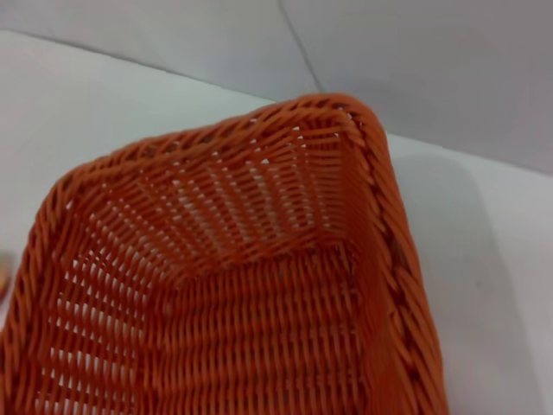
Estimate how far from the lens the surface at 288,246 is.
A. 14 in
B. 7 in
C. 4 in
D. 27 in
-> A. 14 in
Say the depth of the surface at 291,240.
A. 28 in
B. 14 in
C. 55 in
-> B. 14 in
